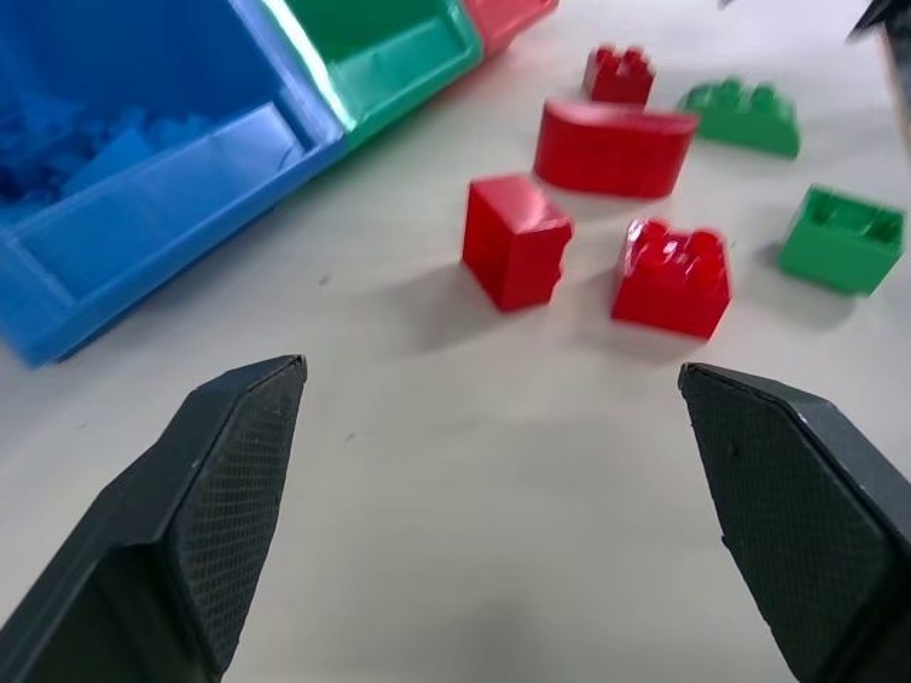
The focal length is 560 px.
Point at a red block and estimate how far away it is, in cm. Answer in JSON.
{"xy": [517, 234], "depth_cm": 16.2}
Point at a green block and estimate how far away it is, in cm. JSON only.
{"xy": [846, 241], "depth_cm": 18.6}
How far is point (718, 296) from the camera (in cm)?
16.5
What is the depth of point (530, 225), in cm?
16.4
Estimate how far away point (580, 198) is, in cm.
23.5
